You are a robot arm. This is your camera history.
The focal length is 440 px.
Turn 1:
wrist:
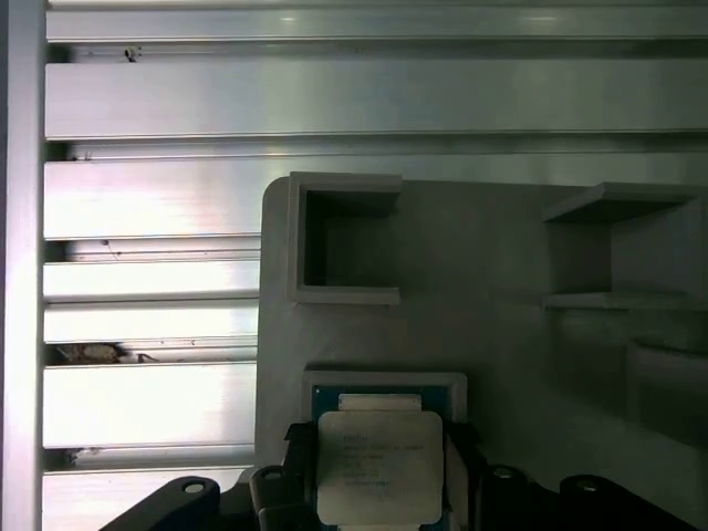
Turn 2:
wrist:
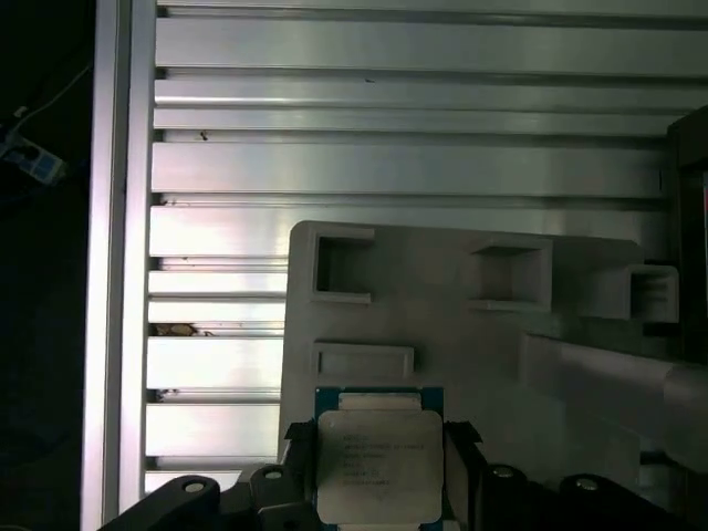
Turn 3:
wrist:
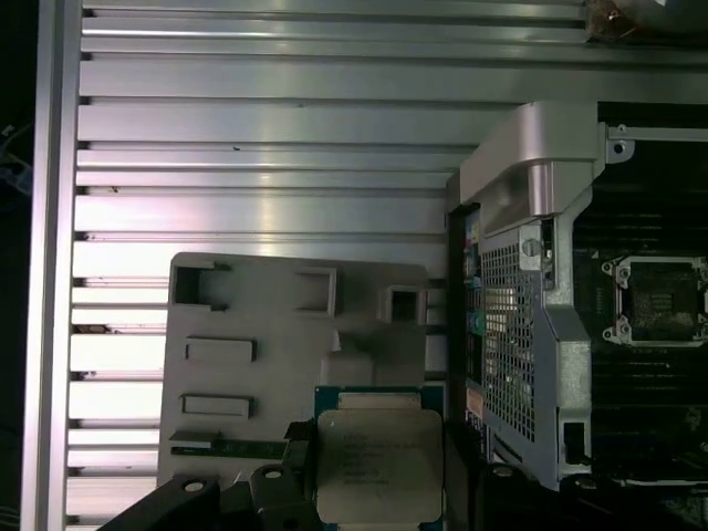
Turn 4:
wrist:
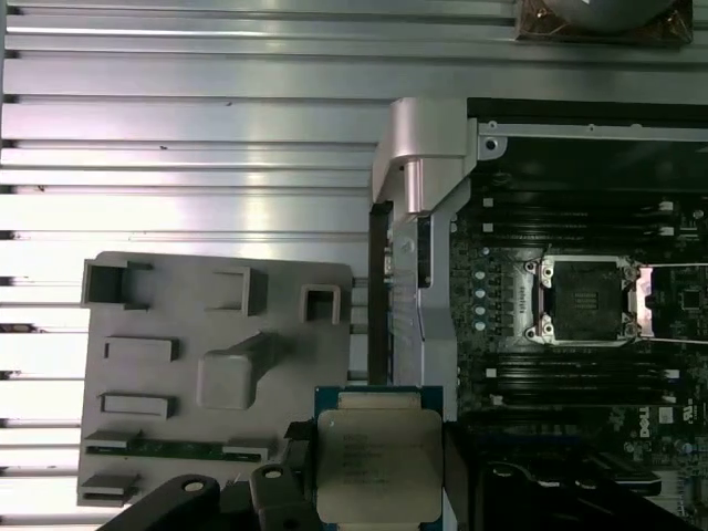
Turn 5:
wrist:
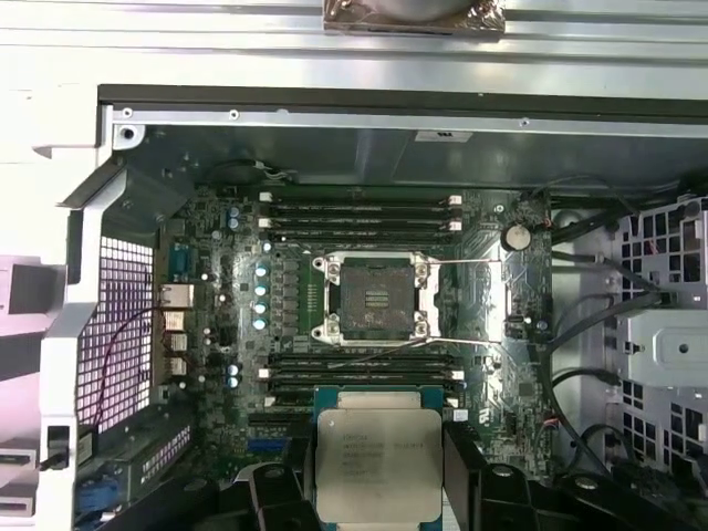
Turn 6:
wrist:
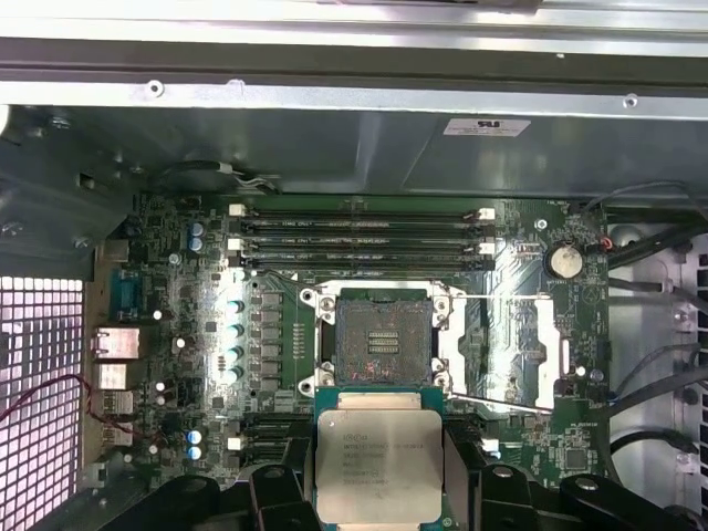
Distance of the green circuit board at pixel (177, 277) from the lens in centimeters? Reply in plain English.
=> Looks like 27.1 cm.
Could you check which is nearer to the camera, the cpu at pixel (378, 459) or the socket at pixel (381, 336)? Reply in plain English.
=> The cpu is nearer the lens.
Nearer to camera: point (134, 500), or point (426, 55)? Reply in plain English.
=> It looks like point (426, 55) is nearer.
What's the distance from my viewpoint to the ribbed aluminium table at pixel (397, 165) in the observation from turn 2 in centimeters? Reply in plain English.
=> Roughly 27.2 cm from the viewpoint.
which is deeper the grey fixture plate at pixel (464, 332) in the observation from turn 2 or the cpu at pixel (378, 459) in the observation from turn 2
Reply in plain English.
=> The grey fixture plate, it's more distant.
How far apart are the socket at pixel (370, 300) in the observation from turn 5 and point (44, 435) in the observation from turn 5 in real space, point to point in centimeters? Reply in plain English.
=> About 22.3 cm apart.
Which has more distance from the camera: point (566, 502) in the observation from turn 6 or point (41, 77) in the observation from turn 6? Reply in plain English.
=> The farther one is point (41, 77) in the observation from turn 6.
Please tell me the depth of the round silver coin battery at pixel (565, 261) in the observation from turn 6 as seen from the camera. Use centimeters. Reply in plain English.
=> Estimated at 27.1 cm.
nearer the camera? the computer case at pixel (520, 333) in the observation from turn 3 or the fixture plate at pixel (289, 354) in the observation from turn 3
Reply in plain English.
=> The nearer one is the computer case.
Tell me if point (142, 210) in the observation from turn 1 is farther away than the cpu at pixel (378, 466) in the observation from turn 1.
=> Yes.
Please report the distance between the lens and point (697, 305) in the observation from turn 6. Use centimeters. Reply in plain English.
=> The depth is 27.7 cm.
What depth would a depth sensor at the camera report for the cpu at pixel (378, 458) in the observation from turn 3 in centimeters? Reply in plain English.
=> It's 14.4 cm away.
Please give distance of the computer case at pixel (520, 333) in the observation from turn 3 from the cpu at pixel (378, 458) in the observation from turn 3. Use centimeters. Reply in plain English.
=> Just about 14.4 cm.
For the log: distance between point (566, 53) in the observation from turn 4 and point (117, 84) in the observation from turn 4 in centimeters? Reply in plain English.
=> roughly 40.2 cm
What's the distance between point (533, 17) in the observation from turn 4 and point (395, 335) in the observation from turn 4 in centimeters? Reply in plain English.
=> Around 31.3 cm.
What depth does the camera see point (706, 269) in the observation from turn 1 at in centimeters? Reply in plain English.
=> Maybe 13.0 cm.
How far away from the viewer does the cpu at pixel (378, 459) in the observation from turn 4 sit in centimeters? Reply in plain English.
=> Its depth is about 14.3 cm.
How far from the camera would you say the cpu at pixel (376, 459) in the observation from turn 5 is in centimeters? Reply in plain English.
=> Close to 14.4 cm.
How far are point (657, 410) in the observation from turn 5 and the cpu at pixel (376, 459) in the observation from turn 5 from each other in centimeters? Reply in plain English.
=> It's about 28.4 cm.
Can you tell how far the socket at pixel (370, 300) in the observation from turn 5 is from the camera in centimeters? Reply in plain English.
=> I'd say 35.0 cm.
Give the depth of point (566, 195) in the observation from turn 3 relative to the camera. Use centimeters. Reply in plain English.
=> Looks like 21.6 cm.
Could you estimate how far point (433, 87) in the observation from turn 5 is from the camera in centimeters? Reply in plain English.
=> It's roughly 38.3 cm from the lens.
